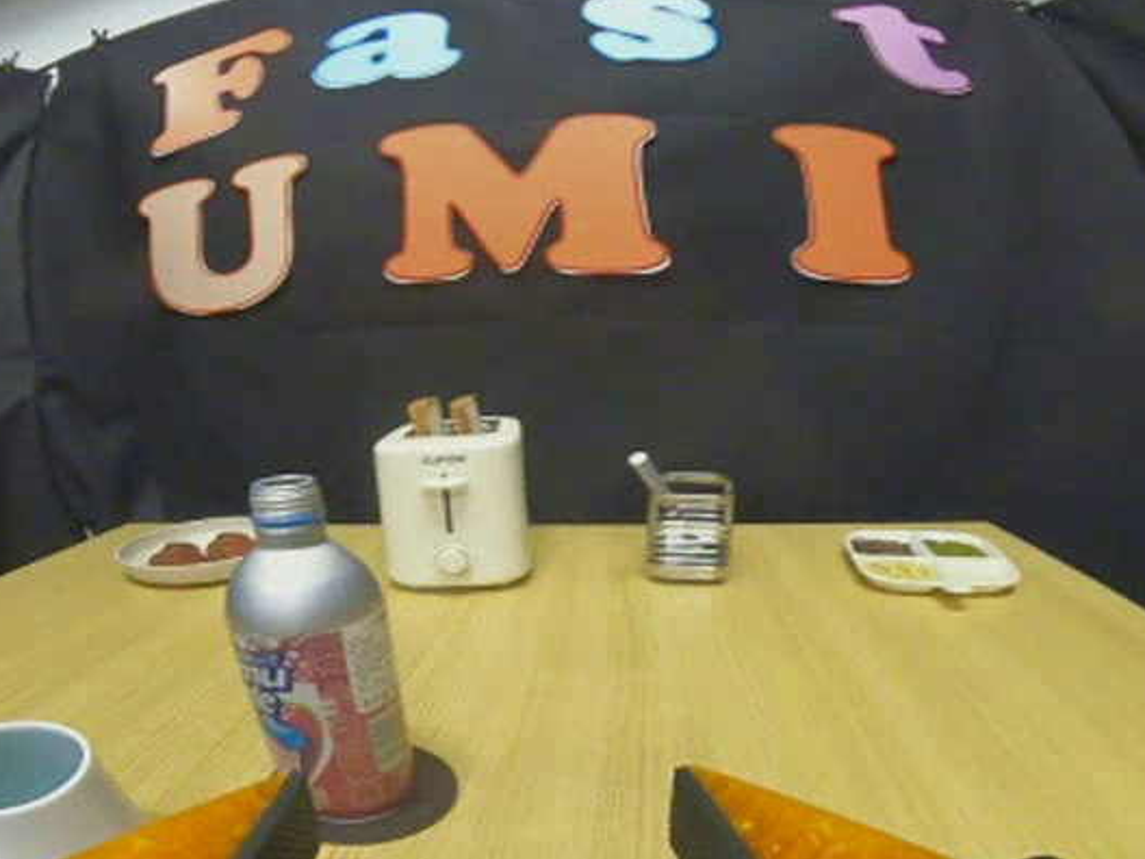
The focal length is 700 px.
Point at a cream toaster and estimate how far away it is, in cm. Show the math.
Location: (452, 502)
Edges: (377, 510), (524, 499)
Span in pixels = √((524 - 377)² + (510 - 499)²) = 147 px
Physical span ≈ 13.2 cm
Depth = focal length · physical span / span in pixels = 700 · 13.2 / 147 = 62.9 cm
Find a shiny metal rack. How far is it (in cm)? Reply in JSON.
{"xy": [688, 526], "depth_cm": 63.1}
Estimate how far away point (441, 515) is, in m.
0.611
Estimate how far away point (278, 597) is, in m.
0.282
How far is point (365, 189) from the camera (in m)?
0.877
